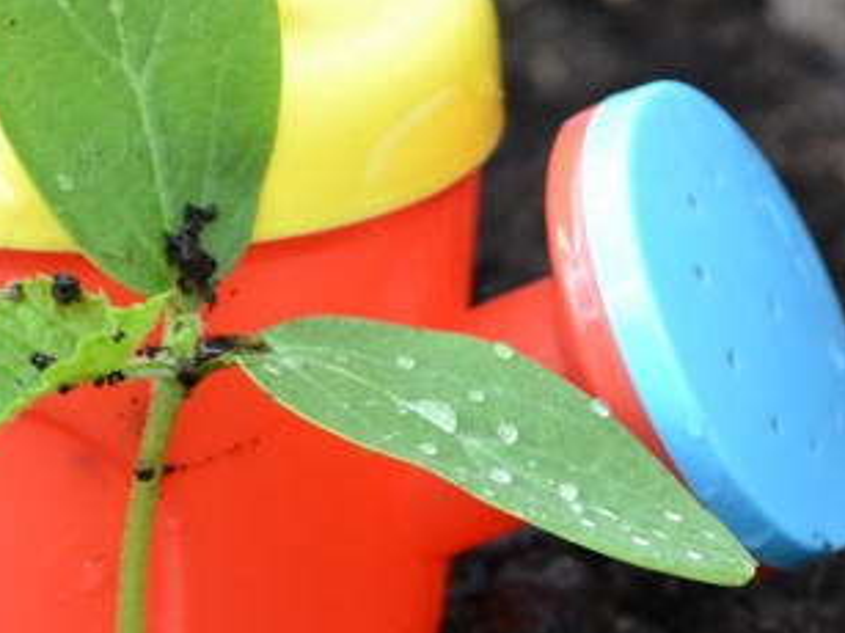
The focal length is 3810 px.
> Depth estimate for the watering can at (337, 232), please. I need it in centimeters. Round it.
Roughly 38 cm.
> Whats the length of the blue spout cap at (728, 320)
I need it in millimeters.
Probably 51 mm.
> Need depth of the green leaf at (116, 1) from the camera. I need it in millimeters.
I'd say 358 mm.
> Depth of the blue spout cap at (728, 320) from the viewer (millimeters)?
Around 392 mm.
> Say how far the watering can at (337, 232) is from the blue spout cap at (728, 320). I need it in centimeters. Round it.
Roughly 4 cm in a straight line.
